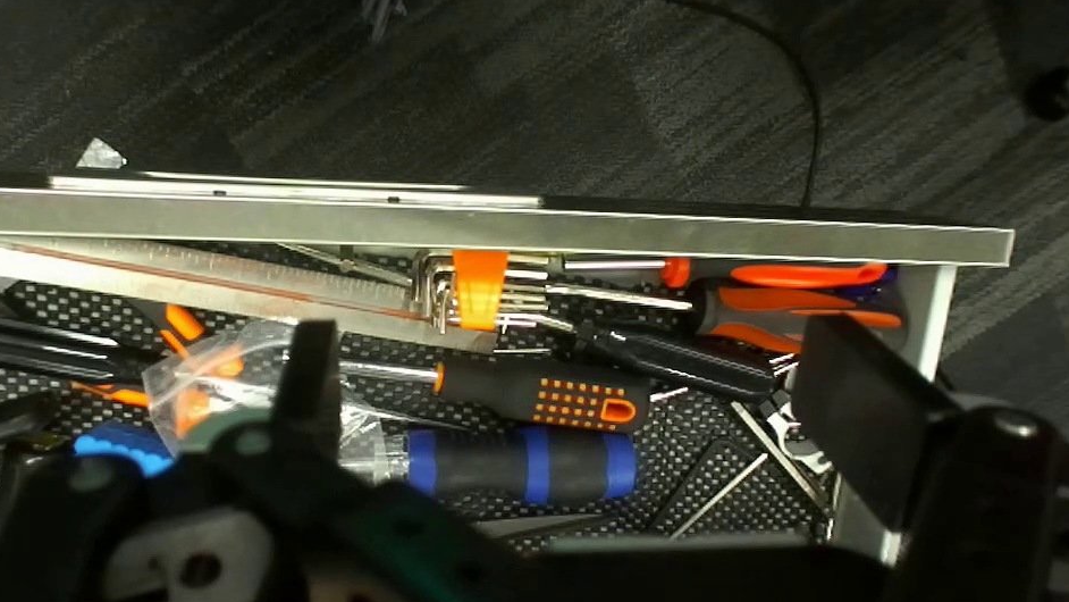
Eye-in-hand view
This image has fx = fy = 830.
Which side of the steel ruler at (230, 284) is the inner side, facing the blue-banded handle at (520, 465), in the image, right or left?
Right
If I want to set a napkin beside the steel ruler at (230, 284) on the side away from the orange-dotted black screwdriver at (554, 390), which side of the steel ruler at (230, 284) is that in the image, right or left?
Left
If fog creeps into the image from the bottom edge, which of the blue-banded handle at (520, 465) or the steel ruler at (230, 284) is swallowed first?
The blue-banded handle
